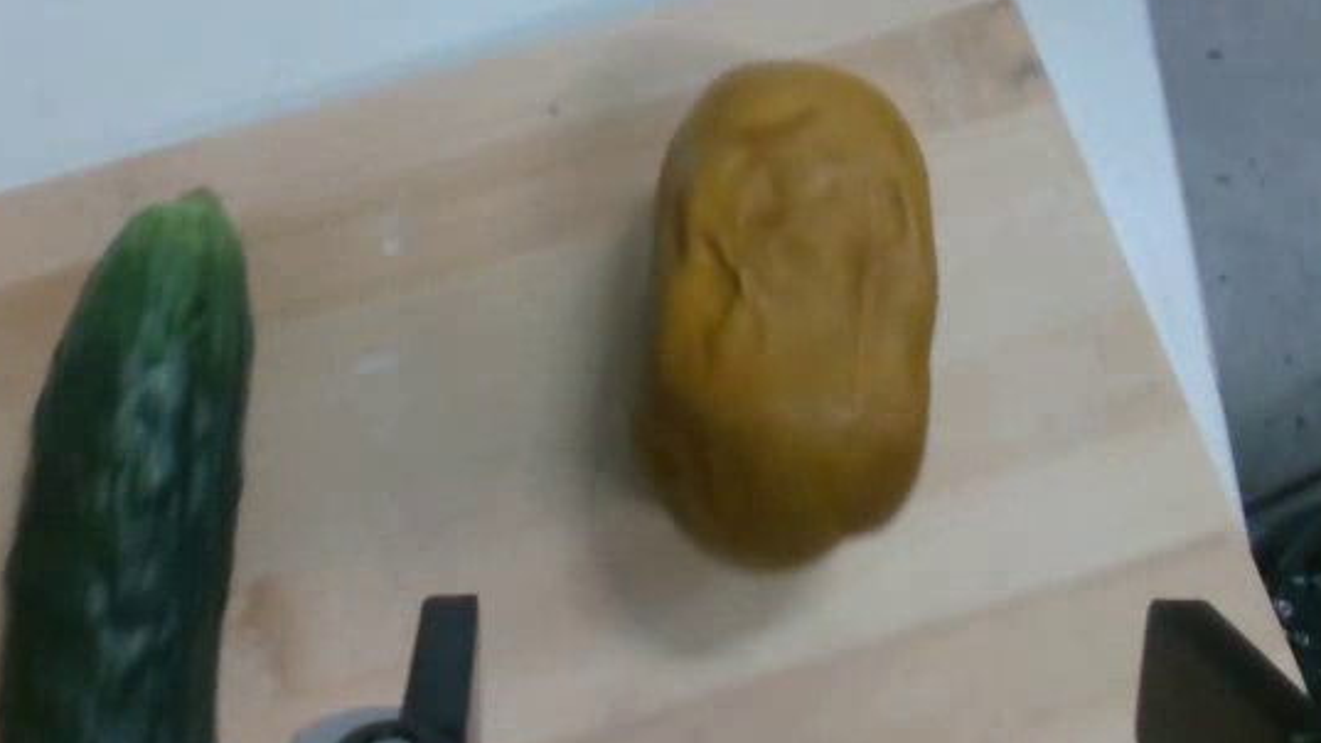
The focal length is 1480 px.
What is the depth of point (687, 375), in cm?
25.8
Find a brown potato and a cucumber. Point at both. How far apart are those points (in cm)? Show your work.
Brown potato: at (790, 303), depth ≈ 25.8 cm
Cucumber: at (124, 544), depth ≈ 25.2 cm
Difference in the image plane ≈ 12.1 cm
Depth difference = 25.8 - 25.2 = 0.6 cm
Straight-line distance = √(difference in the image plane² + depth difference²) = √(12.1² + 0.6²) = 12.1 cm
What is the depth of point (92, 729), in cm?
24.6
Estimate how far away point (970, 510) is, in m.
0.30
